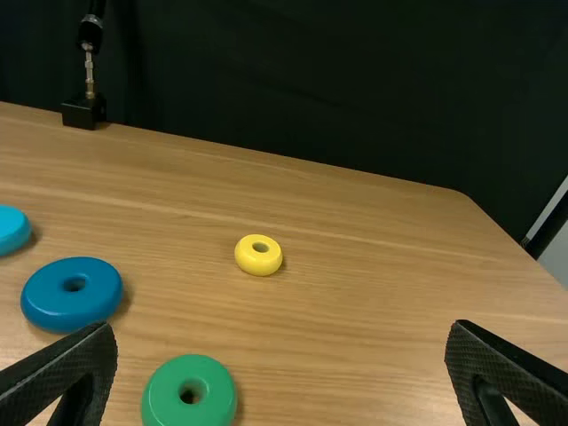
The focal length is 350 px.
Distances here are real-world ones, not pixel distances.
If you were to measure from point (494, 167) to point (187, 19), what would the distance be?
68.2 centimetres

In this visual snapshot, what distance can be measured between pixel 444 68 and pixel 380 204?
30.8 centimetres

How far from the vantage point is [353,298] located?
347 mm

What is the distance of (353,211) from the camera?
1.656ft

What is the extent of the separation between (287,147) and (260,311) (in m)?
0.460

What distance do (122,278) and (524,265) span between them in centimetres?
52.5

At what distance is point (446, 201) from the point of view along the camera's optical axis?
62.8cm

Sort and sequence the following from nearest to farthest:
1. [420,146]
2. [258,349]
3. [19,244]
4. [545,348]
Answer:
1. [258,349]
2. [19,244]
3. [545,348]
4. [420,146]

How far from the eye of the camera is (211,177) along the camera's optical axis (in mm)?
492

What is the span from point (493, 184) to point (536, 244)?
0.177 m

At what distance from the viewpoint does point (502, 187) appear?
761 millimetres

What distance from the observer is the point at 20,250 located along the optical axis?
300 millimetres

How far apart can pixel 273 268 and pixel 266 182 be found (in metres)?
0.205

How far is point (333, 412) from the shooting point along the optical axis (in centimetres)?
24.2

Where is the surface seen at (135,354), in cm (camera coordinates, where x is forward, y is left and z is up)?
(24.4, 10.2, -10.0)

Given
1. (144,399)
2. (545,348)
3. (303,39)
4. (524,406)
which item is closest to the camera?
(524,406)

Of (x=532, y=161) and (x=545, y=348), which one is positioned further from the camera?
(x=532, y=161)

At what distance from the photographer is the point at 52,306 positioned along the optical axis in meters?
0.236

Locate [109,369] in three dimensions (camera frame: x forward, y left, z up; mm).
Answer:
(93, 46, -42)

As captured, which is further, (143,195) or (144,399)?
(143,195)

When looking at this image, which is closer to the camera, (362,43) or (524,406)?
(524,406)

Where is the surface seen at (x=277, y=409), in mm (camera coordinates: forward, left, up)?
(234, 1, -134)

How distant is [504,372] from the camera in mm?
70
